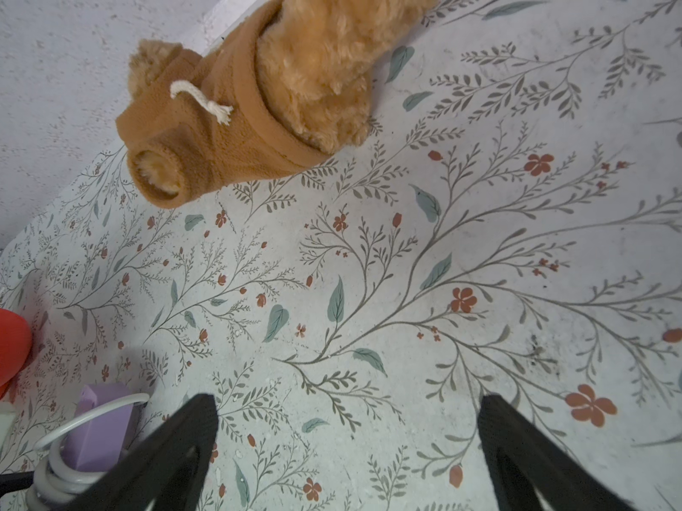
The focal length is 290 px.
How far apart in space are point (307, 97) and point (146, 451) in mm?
177

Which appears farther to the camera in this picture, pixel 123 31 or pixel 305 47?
pixel 123 31

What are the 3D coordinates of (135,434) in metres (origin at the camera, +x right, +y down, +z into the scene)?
(-0.214, 0.175, 0.307)

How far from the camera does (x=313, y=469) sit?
8.20 inches

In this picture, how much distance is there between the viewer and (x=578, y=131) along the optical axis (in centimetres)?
16.4

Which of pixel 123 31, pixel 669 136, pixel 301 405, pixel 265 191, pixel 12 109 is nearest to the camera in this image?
pixel 669 136

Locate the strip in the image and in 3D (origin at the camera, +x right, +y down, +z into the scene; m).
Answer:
(100,420), at (-0.222, 0.142, 0.272)

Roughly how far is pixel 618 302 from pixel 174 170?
0.858 feet

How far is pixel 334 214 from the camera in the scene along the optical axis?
235 millimetres

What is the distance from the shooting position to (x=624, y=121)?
0.15 metres

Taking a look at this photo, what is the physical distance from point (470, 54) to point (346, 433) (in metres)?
0.27

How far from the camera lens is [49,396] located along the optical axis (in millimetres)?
407

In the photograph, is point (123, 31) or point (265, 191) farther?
point (123, 31)

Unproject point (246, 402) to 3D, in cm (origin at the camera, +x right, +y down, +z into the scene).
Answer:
(-8.0, 11.6, 24.6)

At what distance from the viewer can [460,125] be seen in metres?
0.20

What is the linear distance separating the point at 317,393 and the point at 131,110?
0.25 m

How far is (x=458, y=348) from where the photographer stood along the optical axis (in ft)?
0.58

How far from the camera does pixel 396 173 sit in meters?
0.21
